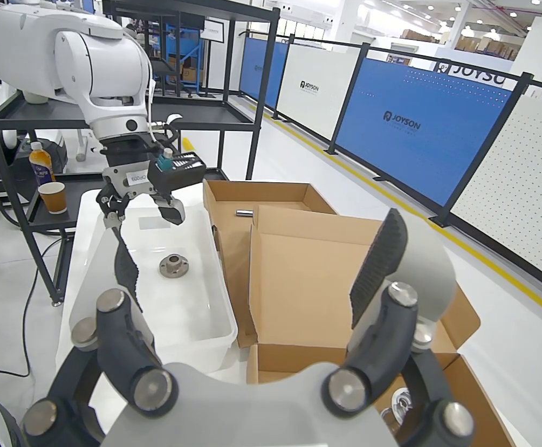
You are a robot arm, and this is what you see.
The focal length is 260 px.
Operator: Distance of the spot at pixel (347, 335) from camera < 0.2 metres?
Robot: no
Operator: Let me know the depth of the spot at pixel (511, 338). (Unit: meters) Round it. Leave out the unit.
Robot: 1.2
Operator: Along the viewing direction, how far away is the spot at pixel (163, 238), in meters? Round it. Leave out the unit.
Robot: 0.5
Operator: Seen from the camera, which is farther off, the spot at pixel (369, 19) or the spot at pixel (53, 282)?
Robot: spot at pixel (369, 19)
Operator: How much more distant than the spot at pixel (493, 317) is the spot at pixel (495, 25), in meters? Round it. Leave out the unit.
Robot: 2.9
